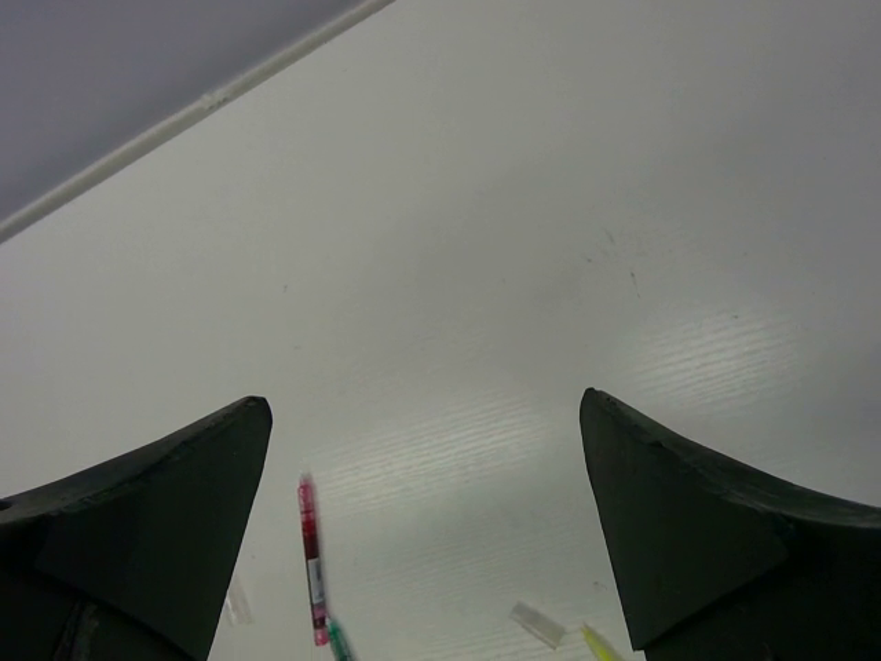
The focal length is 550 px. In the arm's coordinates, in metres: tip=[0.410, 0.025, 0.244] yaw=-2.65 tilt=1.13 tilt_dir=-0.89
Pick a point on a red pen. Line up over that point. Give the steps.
Red pen: pixel (307, 489)
Where the gripper would land: (563, 433)
Offset right in the picture: about -0.188 m
Offset up in the picture: about -0.036 m
Picture right, in the arm's axes = (cos(yaw), sin(yaw)) = (cos(-2.65), sin(-2.65)) = (-0.882, -0.472)
Picture up, in the arm's axes = (-sin(yaw), cos(yaw)) = (0.472, -0.882)
Move = offset right * picture right + offset up * picture up = -0.188 * (-0.882, -0.472) + (-0.036) * (0.472, -0.882) = (0.149, 0.120) m
Goal = tip + move = (0.410, 0.025) + (0.149, 0.120) = (0.559, 0.145) m
Length of the move = sqrt(0.149^2 + 0.120^2) = 0.191 m
Lined up before the move (within 0.02 m)? 0.191 >= 0.02, so no
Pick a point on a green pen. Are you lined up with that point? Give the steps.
Green pen: pixel (337, 641)
Where the gripper would land: (563, 433)
Offset right in the picture: about -0.163 m
Offset up in the picture: about -0.137 m
Picture right, in the arm's axes = (cos(yaw), sin(yaw)) = (cos(-2.65), sin(-2.65)) = (-0.882, -0.472)
Picture up, in the arm's axes = (-sin(yaw), cos(yaw)) = (0.472, -0.882)
Move = offset right * picture right + offset up * picture up = -0.163 * (-0.882, -0.472) + (-0.137) * (0.472, -0.882) = (0.079, 0.198) m
Goal = tip + move = (0.410, 0.025) + (0.079, 0.198) = (0.489, 0.223) m
Length of the move = sqrt(0.079^2 + 0.198^2) = 0.213 m
Lined up (within 0.02 m)? 0.213 >= 0.02, so no
